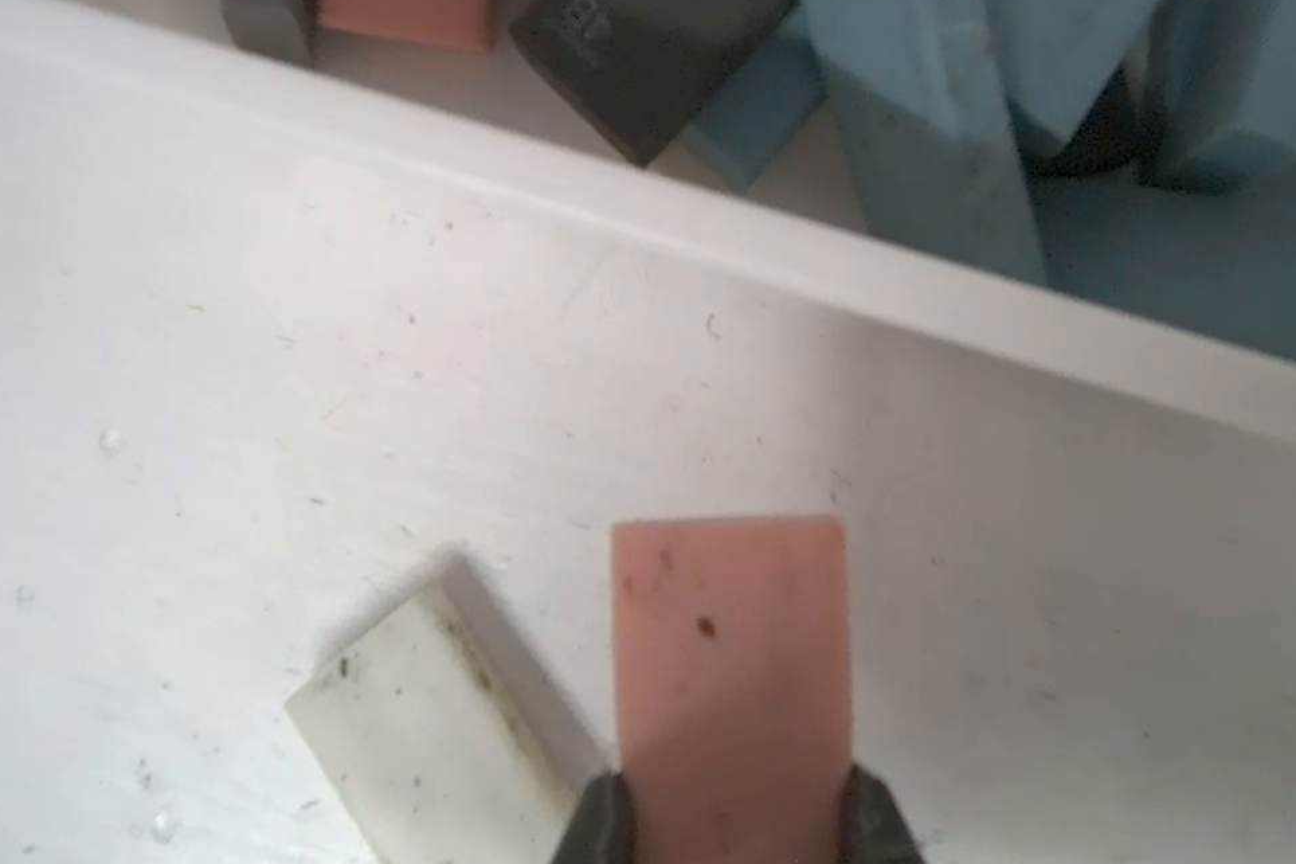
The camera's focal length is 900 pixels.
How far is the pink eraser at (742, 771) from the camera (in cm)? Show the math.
Actual span: about 2.2 cm
Edge pixels: (625, 776), (849, 768)
Span in the image = sqrt((849 - 625)^2 + (776 - 768)^2) = 224 px
Depth = focal length * actual span / span in the image = 900 * 2.2 / 224 = 8.8 cm
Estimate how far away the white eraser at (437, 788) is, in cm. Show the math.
Actual span: about 2.7 cm
Edge pixels: (366, 837), (530, 726)
Span in the image = sqrt((530 - 366)^2 + (837 - 726)^2) = 198 px
Depth = focal length * actual span / span in the image = 900 * 2.7 / 198 = 12.3 cm
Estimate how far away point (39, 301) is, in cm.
14.7
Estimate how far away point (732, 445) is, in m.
0.144
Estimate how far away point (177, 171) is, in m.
0.149
